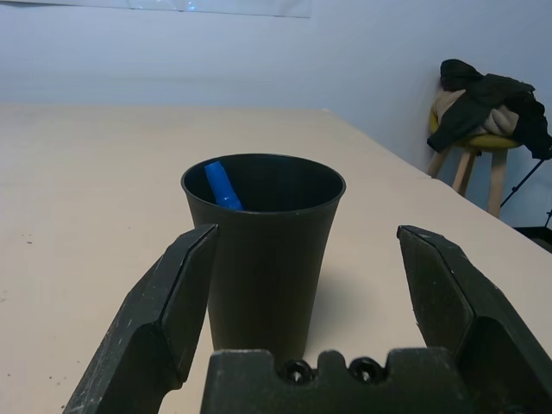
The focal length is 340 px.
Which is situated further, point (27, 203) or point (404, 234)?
point (27, 203)

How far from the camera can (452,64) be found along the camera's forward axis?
1.329m

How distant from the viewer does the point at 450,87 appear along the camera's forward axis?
4.420 feet

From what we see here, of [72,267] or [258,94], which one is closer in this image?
[72,267]

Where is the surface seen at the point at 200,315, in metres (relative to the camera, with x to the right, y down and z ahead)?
(-0.022, 0.033, 0.103)

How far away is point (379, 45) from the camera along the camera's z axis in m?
1.349

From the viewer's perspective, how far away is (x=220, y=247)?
154mm

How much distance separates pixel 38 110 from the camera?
2.931 feet

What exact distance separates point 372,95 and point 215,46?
67.5 centimetres

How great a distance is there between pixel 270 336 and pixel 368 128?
145.6 centimetres

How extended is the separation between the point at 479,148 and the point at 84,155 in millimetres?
1368

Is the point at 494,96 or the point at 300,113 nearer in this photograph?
the point at 300,113

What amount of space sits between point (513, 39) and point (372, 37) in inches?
24.13

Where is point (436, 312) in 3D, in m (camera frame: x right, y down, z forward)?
(0.045, 0.029, 0.093)

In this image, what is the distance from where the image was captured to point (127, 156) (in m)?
0.564

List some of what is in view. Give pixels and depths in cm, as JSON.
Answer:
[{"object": "cup", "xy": [263, 250], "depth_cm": 15.0}, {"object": "blue-capped marker", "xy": [222, 185], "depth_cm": 18.6}]

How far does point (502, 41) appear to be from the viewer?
1.398 meters

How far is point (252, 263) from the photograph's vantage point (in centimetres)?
15.4
